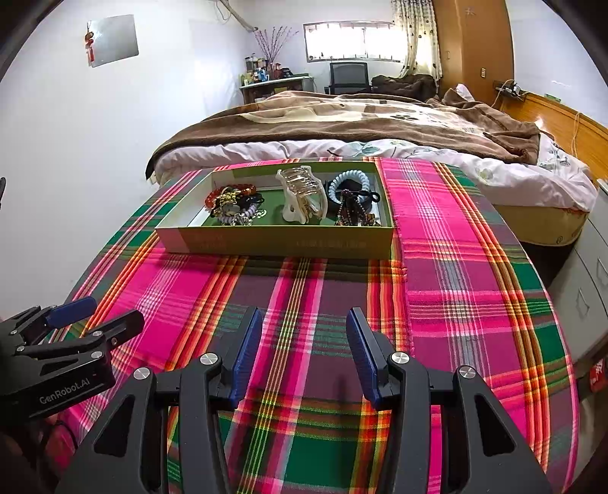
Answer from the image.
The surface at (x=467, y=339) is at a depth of 13.2 centimetres.
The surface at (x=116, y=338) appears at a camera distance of 10.8 centimetres.
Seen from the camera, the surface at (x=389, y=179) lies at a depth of 31.4 centimetres.
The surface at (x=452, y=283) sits 17.0 centimetres from the camera.
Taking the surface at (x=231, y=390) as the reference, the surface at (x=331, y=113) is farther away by 86.6 centimetres.
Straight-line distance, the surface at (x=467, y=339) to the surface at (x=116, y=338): 24.0 centimetres.
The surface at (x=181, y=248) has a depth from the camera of 23.4 centimetres.
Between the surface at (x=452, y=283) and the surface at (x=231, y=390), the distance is 18.6 centimetres.
